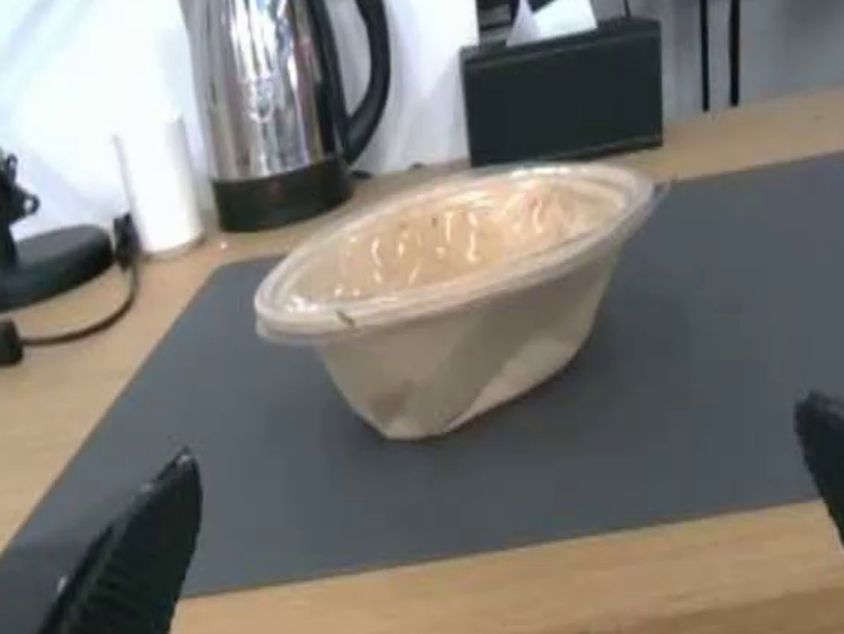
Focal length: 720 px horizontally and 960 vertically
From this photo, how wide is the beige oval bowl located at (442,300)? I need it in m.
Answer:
0.121 meters.
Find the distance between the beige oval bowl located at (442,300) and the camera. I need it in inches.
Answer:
11.5 inches.
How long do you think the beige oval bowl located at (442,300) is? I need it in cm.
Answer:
17.0 centimeters.
